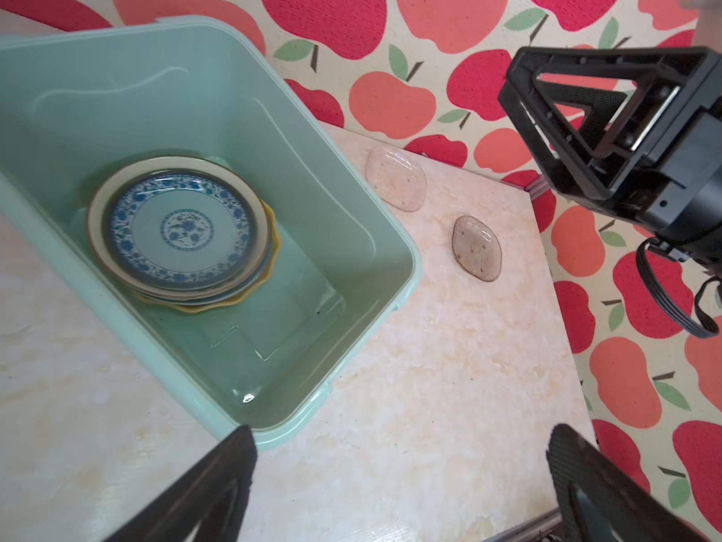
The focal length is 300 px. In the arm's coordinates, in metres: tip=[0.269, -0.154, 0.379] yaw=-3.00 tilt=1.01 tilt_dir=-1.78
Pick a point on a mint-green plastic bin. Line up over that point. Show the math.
Mint-green plastic bin: at (95, 100)
Spot straight below the gripper: (289, 431)
Offset right in the picture: about -0.214 m
Offset up in the picture: about 0.271 m
Picture right, in the arm's axes = (cos(yaw), sin(yaw)) = (cos(-3.00), sin(-3.00)) = (-0.990, -0.141)
Picture up, in the arm's axes = (-sin(yaw), cos(yaw)) = (0.141, -0.990)
Move = offset right * picture right + offset up * picture up = -0.214 * (-0.990, -0.141) + 0.271 * (0.141, -0.990) = (0.250, -0.238) m
Goal = tip + move = (0.269, -0.154) + (0.250, -0.238) = (0.519, -0.392) m
Length of the move = sqrt(0.250^2 + (-0.238)^2) = 0.345 m
Lined up already (within 0.02 m)? 0.345 >= 0.02, so no
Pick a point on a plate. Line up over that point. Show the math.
Plate: at (180, 235)
Spot straight below the gripper: (289, 431)
Offset right in the picture: about -0.134 m
Offset up in the picture: about 0.201 m
Picture right, in the arm's axes = (cos(yaw), sin(yaw)) = (cos(-3.00), sin(-3.00)) = (-0.990, -0.141)
Picture up, in the arm's axes = (-sin(yaw), cos(yaw)) = (0.141, -0.990)
Move = offset right * picture right + offset up * picture up = -0.134 * (-0.990, -0.141) + 0.201 * (0.141, -0.990) = (0.161, -0.180) m
Goal = tip + move = (0.269, -0.154) + (0.161, -0.180) = (0.430, -0.334) m
Length of the move = sqrt(0.161^2 + (-0.180)^2) = 0.241 m
Lined up already (within 0.02 m)? 0.241 >= 0.02, so no
